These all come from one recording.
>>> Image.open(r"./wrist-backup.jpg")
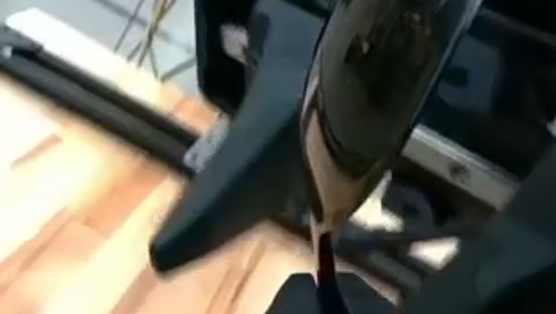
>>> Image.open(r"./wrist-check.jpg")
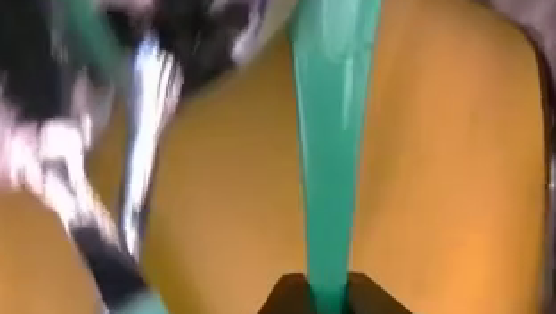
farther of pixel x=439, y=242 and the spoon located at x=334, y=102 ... Pixel x=439, y=242
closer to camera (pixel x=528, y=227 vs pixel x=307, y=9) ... Pixel x=307, y=9
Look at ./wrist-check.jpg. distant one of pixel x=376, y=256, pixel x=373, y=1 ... Pixel x=376, y=256
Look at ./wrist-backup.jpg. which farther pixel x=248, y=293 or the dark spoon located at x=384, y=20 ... Pixel x=248, y=293
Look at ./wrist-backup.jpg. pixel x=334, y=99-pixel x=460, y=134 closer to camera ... Pixel x=334, y=99
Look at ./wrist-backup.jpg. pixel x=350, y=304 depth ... 8.9 centimetres
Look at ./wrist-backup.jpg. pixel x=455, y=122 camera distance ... 16.3 centimetres
